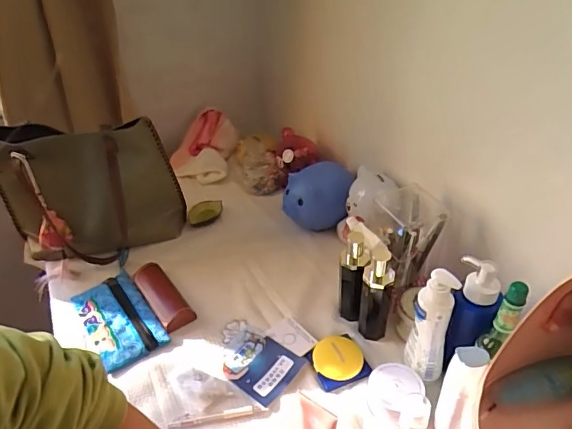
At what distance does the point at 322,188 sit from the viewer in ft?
3.205

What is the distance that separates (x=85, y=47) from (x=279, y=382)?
77.6cm

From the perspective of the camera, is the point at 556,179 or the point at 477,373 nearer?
the point at 477,373

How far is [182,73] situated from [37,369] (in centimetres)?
115.2

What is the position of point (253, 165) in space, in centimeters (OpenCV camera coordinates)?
(-7.6, -11.5, 111.1)

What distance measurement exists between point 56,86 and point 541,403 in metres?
1.054

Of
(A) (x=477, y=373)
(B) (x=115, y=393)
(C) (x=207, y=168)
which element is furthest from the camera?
(C) (x=207, y=168)

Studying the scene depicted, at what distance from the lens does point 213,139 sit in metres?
1.242

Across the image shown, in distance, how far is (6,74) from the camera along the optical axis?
100.7 cm

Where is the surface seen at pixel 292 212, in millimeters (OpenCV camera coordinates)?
(13, -3, 993)

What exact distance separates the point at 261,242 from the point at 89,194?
0.356m

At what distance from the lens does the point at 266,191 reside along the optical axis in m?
1.122

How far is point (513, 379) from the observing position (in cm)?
57.5

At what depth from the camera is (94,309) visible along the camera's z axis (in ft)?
2.800

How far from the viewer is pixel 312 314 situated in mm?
856

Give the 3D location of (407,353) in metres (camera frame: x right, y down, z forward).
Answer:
(0.182, 0.208, 0.719)

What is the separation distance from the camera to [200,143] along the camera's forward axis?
46.46 inches

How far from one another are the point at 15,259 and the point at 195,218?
1.537ft

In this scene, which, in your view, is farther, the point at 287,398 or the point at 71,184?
the point at 71,184

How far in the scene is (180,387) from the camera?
2.386 ft

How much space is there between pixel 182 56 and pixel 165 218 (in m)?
0.495

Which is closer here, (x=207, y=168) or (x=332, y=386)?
(x=332, y=386)

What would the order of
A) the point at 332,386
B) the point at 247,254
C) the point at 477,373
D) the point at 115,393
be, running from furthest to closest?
the point at 247,254, the point at 332,386, the point at 477,373, the point at 115,393
